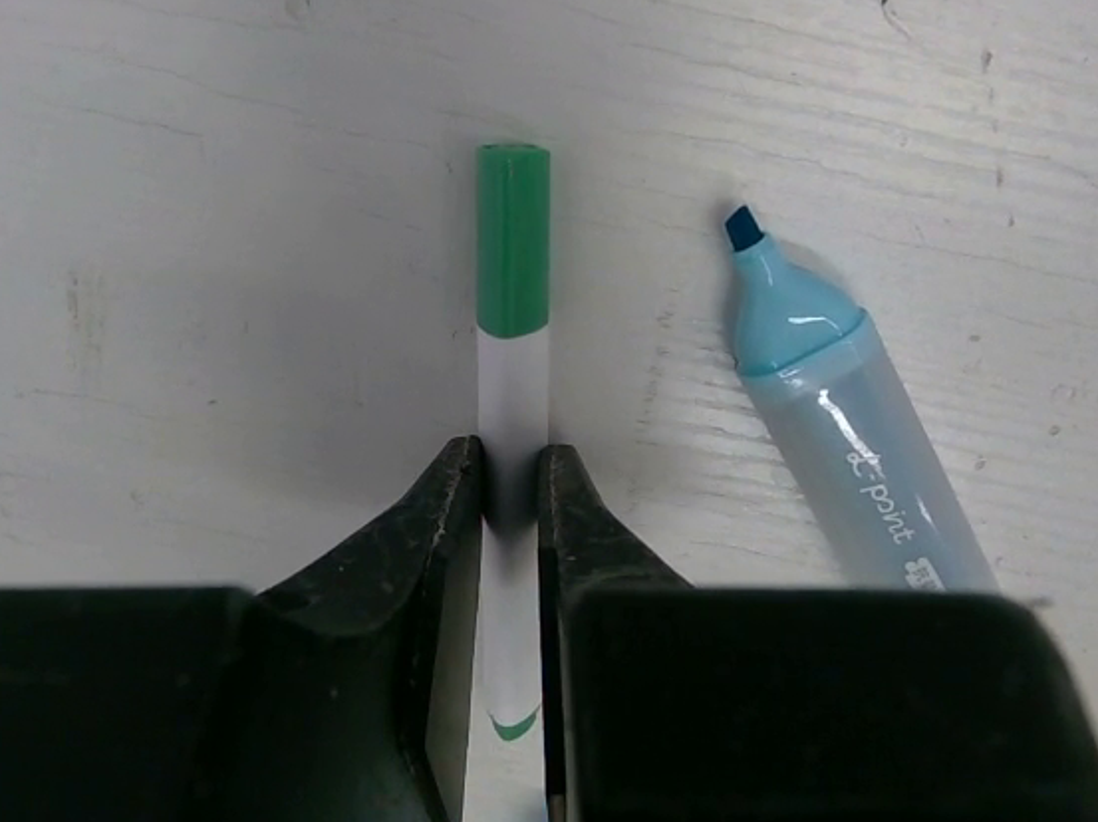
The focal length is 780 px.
From the viewpoint of this photo, the teal marker at (x=511, y=171) is 122 mm away.
Width-wise, the teal marker at (x=511, y=171) comes in at 12 mm.
